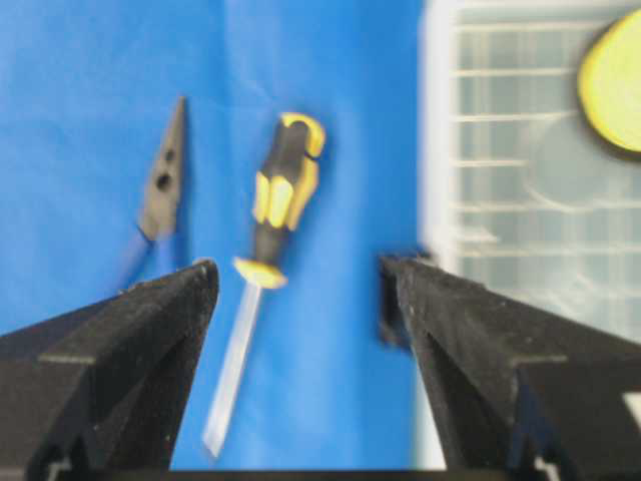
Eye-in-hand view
[request] Depth ordering question: the screwdriver near <269, 224> in front of pixel <436, 396> relative to the camera? Return a boolean.
[reply] false
[request] How far does the screwdriver near <269, 224> sit from pixel <253, 258>? A rough figure will do.
[reply] 2 cm
[request] quick q: pixel <222, 36> under 70 cm from the cam? Return a boolean.
[reply] true
[request] For this image, is pixel <34, 122> less than 60 cm away from the camera? Return a boolean.
[reply] true
[request] Find the distance between pixel <268, 208> and the camera. A rough figure will do.
[reply] 32 cm
[request] Compute the depth of pixel <253, 258> in camera coordinates. A rough figure will do.
[reply] 32 cm
[request] what is distance of pixel <286, 19> to the camera
A rough figure will do.
[reply] 34 cm
